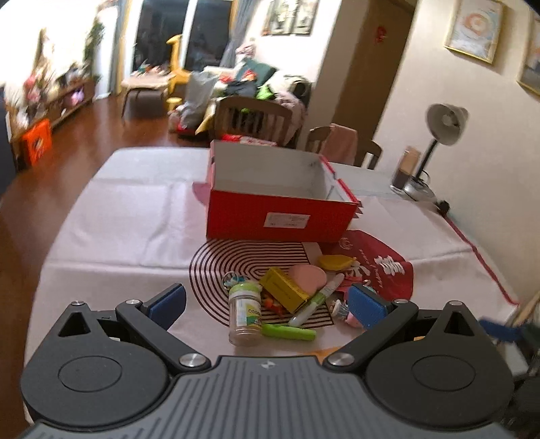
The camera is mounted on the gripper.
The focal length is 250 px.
| width (the yellow box near column 284, row 289) | 0.039 m |
| closer one (the desk lamp, the green-lidded jar) | the green-lidded jar |
| the green stick or the table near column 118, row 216 farther away | the table |
| the white-green pen near column 317, row 299 distance from the table | 0.401 m |
| the pink disc depth estimate | 0.404 m |
